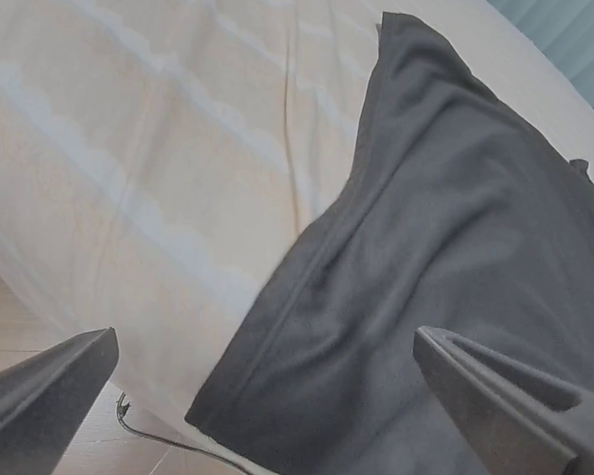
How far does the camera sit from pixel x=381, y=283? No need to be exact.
16 centimetres from the camera.
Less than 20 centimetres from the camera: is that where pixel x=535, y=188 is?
no
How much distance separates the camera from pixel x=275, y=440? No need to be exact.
It's roughly 13 centimetres from the lens.
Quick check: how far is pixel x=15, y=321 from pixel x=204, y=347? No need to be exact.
Close to 46 centimetres.
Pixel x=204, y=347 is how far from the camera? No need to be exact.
Around 13 centimetres.
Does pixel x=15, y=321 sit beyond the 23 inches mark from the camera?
no
